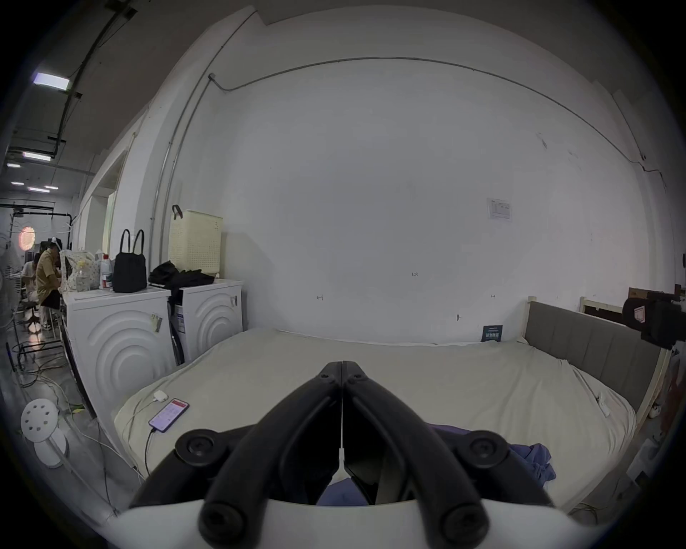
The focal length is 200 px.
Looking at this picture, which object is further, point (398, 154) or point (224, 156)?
point (224, 156)

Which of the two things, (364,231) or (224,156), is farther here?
(224,156)

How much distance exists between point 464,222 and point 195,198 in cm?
243.4

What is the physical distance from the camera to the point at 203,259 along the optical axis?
1247 mm

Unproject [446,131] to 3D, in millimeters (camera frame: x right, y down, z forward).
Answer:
(798, -1116, 1185)

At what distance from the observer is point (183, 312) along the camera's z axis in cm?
84.7

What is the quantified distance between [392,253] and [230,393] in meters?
1.185

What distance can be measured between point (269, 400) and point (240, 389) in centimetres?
13.4

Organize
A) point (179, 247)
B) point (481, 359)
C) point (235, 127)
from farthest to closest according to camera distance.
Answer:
point (235, 127) > point (179, 247) > point (481, 359)

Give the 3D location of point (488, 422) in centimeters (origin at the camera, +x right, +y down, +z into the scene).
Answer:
(47.9, 48.6, 43.7)

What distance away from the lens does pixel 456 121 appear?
1.158 metres

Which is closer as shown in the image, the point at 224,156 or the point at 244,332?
the point at 244,332

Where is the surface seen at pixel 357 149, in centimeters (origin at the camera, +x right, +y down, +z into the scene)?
(10.9, -93.9, 132.6)

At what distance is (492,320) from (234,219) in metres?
2.194

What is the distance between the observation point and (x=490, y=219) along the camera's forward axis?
116.8 cm

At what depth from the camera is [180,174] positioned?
139.7cm

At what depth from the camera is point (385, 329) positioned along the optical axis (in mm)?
1332

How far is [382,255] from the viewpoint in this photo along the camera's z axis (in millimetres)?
1326

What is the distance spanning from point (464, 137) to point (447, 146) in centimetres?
19.6

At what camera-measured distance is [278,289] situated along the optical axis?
1.478 metres

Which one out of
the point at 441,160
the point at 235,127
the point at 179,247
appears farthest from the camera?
the point at 235,127

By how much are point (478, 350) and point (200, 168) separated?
9.662 ft

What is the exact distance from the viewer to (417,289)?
4.226 feet
